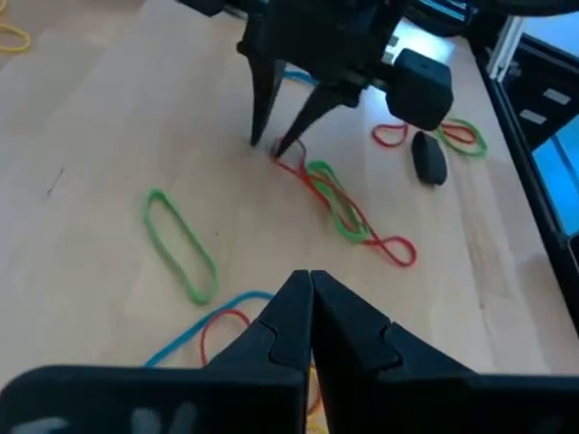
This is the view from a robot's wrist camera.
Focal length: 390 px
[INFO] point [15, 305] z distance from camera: 18 centimeters
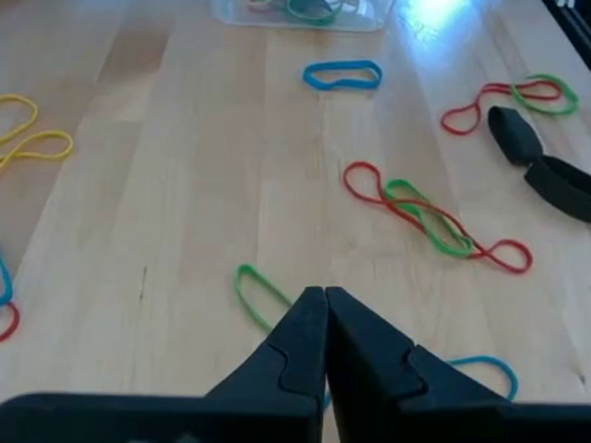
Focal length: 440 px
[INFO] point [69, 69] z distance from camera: 36 centimeters
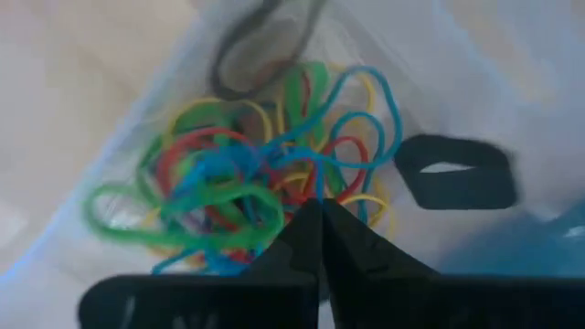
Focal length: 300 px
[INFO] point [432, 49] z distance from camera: 14 centimeters
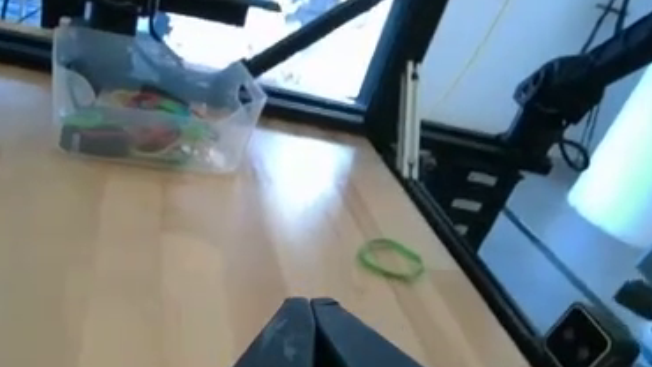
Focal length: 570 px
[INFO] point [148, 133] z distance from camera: 51 centimeters
